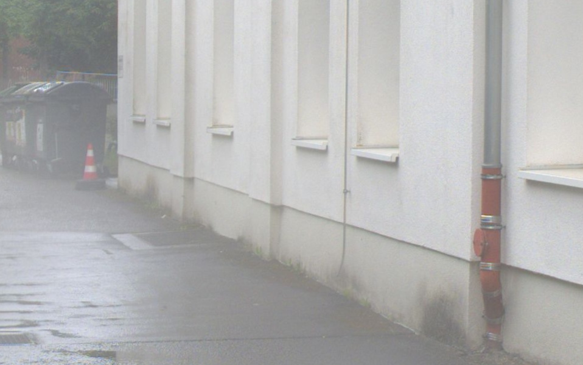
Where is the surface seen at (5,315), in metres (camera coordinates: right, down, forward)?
(-1.95, 0.90, 14.25)

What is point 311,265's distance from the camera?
657 inches

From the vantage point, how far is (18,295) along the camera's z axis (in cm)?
1564

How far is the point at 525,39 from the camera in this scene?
38.7 feet

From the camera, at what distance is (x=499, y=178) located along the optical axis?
39.3ft

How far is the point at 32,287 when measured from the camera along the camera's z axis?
625 inches

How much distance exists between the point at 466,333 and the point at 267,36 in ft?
21.0

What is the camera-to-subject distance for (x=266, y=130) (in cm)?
1860

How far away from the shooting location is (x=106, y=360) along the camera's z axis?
11966mm

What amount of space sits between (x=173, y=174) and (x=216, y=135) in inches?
119

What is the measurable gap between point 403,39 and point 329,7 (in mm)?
2052

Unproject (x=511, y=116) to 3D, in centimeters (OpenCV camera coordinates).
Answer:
(124, -37, 1181)

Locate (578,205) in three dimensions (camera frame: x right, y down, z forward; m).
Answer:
(1.49, 0.12, 10.87)

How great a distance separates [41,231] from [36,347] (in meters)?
8.51

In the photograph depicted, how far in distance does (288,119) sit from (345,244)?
194cm

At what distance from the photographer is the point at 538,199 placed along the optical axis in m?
11.5

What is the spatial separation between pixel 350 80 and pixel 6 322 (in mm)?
3171

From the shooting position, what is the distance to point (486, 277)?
476 inches
